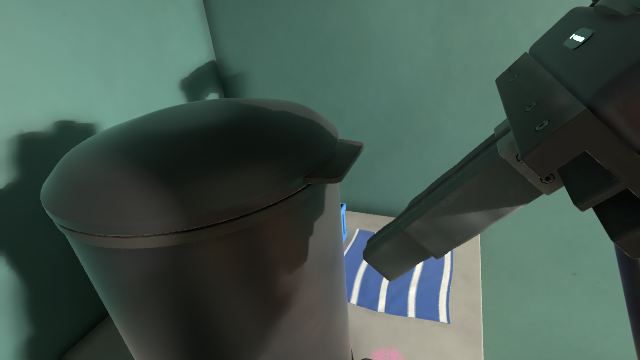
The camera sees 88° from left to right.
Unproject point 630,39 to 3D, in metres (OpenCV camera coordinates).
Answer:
(0.084, -0.038, 0.090)

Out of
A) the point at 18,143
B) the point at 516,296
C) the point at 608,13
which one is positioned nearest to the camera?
the point at 608,13

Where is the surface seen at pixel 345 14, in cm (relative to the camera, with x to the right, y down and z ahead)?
(4.9, -32.1, 63.9)

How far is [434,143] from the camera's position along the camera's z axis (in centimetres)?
69.1

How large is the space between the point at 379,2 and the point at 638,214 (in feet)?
2.01

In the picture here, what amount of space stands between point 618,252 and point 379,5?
528 millimetres

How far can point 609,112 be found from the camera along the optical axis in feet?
0.27

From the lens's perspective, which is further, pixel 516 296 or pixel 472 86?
pixel 516 296

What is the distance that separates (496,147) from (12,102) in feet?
1.91

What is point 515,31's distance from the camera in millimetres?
552

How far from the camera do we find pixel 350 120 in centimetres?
73.8

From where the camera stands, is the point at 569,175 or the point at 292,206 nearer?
the point at 569,175

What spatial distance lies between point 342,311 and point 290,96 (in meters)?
0.54

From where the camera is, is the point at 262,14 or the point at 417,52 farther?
the point at 262,14

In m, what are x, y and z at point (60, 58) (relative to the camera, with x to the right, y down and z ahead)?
(-0.386, -0.181, 0.490)

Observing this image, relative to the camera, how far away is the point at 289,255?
248 millimetres

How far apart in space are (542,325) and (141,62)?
105.7 centimetres

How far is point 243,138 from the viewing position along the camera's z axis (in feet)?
0.79

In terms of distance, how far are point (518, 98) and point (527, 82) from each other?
11 mm

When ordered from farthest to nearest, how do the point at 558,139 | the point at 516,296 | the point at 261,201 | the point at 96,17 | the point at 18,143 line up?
the point at 516,296, the point at 96,17, the point at 18,143, the point at 261,201, the point at 558,139

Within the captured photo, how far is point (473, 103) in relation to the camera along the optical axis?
62.7 cm

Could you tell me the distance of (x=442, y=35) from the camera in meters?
0.59

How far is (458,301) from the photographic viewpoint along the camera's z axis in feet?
1.83
